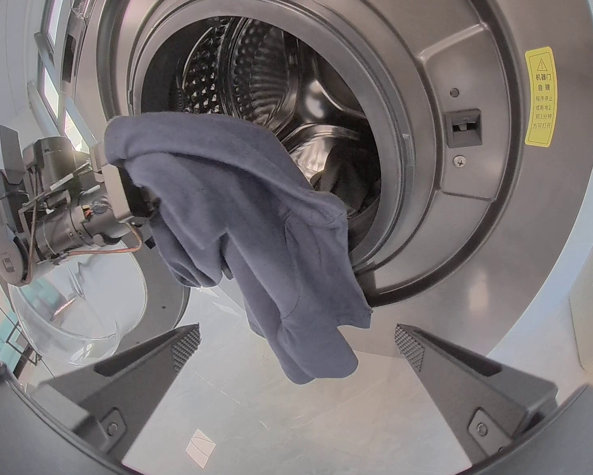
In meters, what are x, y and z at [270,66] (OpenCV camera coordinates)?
(-0.053, -0.353, 0.348)

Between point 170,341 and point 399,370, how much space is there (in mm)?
484

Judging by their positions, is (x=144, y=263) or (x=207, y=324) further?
(x=207, y=324)

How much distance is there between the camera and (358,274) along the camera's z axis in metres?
0.233

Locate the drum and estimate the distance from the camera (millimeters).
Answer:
(345, 169), 309 millimeters

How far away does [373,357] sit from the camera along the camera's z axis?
43.4 centimetres

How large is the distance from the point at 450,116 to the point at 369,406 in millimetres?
506

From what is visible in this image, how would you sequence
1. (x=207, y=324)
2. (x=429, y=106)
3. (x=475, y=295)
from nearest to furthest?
(x=429, y=106) → (x=475, y=295) → (x=207, y=324)

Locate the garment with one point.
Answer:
(250, 226)

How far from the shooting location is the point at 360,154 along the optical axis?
1.069 feet

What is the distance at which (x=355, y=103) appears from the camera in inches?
13.17

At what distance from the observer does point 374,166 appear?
0.324 meters

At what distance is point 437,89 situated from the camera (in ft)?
0.270

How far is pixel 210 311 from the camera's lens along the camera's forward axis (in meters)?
0.765

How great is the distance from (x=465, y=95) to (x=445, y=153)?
0.120ft

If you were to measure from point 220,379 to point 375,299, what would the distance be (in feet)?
1.812

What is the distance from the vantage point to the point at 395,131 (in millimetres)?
107

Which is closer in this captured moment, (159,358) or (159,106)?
(159,358)

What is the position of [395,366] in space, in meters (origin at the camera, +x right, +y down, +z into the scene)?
(0.216, 0.288, 0.398)
